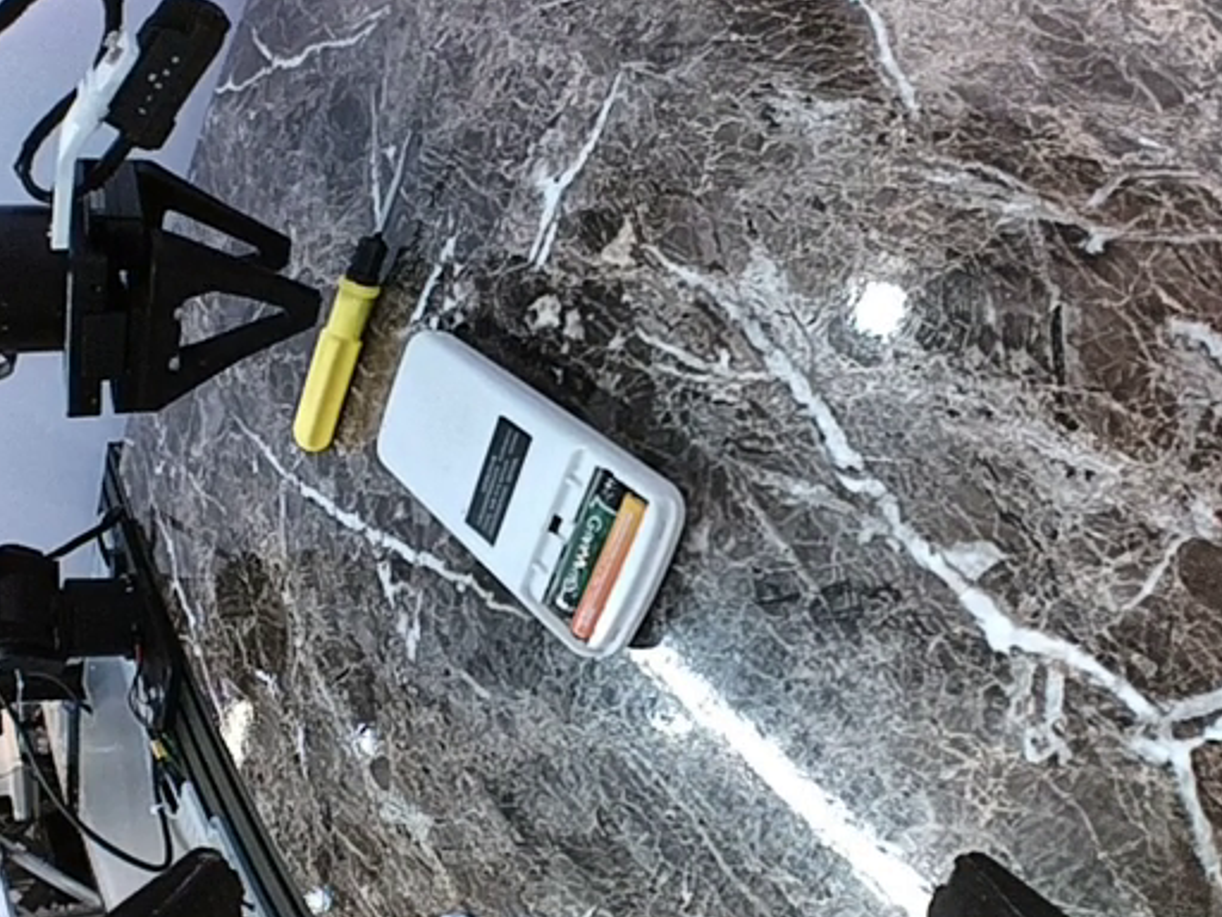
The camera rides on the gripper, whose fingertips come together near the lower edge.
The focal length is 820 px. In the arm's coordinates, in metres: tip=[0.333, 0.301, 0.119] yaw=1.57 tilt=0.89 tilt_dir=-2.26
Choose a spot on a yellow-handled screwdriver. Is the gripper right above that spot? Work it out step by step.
Yellow-handled screwdriver: at (359, 290)
Going straight down, the gripper lands at: (915, 749)
Offset right in the image ≈ -0.223 m
Offset up in the image ≈ 0.156 m
Image right, in the arm's axes = (cos(yaw), sin(yaw)) = (cos(1.57), sin(1.57)) = (0.001, 1.000)
Image up, in the arm's axes = (-sin(yaw), cos(yaw)) = (-1.000, 0.001)
Move = offset right × image right + offset up × image up = -0.223 × (0.001, 1.000) + 0.156 × (-1.000, 0.001) = (-0.156, -0.223) m
New position = tip + move = (0.333, 0.301) + (-0.156, -0.223) = (0.177, 0.078) m
Length of the move = √((-0.156)² + (-0.223)²) = 0.272 m
Lined up (within 0.02 m)? 0.272 ≥ 0.02, so no
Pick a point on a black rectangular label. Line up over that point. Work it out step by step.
Black rectangular label: at (507, 447)
Going straight down, the gripper lands at: (915, 749)
Offset right in the image ≈ -0.119 m
Offset up in the image ≈ 0.077 m
Image right, in the arm's axes = (cos(yaw), sin(yaw)) = (cos(1.57), sin(1.57)) = (0.001, 1.000)
Image up, in the arm's axes = (-sin(yaw), cos(yaw)) = (-1.000, 0.001)
Move = offset right × image right + offset up × image up = -0.119 × (0.001, 1.000) + 0.077 × (-1.000, 0.001) = (-0.077, -0.119) m
New position = tip + move = (0.333, 0.301) + (-0.077, -0.119) = (0.256, 0.182) m
Length of the move = √((-0.077)² + (-0.119)²) = 0.142 m
Lined up before the move (within 0.02 m)? 0.142 ≥ 0.02, so no
